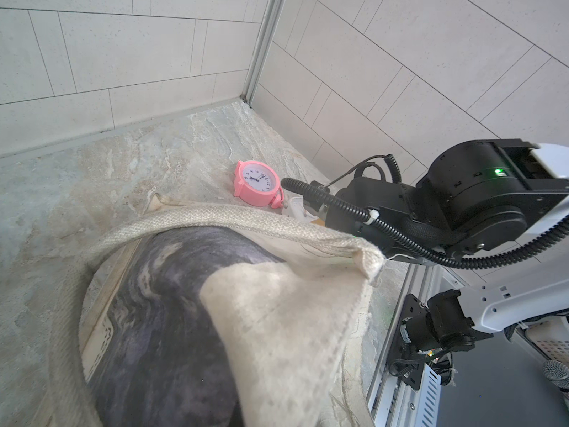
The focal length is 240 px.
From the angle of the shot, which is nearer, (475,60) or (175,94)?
(475,60)

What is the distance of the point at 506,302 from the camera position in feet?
1.259

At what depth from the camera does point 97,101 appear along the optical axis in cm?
46.1

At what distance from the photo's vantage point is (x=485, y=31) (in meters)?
0.511

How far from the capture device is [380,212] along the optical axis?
0.731 ft

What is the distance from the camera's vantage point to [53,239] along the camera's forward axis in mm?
334

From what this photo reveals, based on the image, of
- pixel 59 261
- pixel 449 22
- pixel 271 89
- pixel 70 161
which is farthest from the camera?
pixel 271 89

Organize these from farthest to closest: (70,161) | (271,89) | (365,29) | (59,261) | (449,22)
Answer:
1. (271,89)
2. (365,29)
3. (449,22)
4. (70,161)
5. (59,261)

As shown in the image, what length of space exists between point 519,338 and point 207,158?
93.9cm

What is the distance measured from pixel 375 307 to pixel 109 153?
637mm

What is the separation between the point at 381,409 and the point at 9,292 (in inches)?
22.91

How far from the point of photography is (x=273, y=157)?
68.6 centimetres

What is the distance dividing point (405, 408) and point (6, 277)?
0.652 m

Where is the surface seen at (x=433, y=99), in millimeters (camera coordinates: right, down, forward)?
(341, -245, 591)

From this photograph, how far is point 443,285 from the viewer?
678mm

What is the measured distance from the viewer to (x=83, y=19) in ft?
1.215

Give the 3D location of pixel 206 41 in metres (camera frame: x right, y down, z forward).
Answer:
(-0.192, -0.388, 0.578)

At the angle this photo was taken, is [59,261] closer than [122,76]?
Yes

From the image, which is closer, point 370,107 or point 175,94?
point 175,94

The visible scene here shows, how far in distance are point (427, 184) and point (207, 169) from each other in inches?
17.60

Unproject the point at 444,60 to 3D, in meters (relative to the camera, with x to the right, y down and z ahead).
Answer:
(0.341, -0.308, 0.556)

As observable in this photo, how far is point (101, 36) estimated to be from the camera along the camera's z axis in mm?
403

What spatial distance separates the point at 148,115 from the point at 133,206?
0.270m
